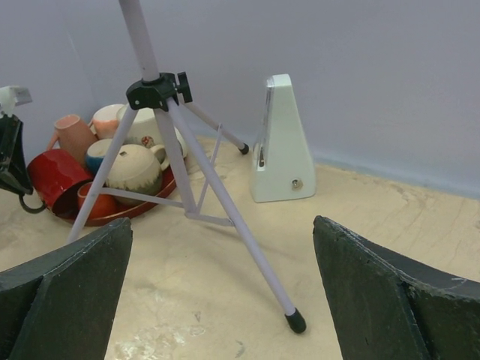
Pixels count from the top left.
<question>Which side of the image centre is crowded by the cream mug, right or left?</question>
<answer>Left</answer>
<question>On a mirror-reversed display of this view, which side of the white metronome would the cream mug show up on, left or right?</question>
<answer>Right</answer>
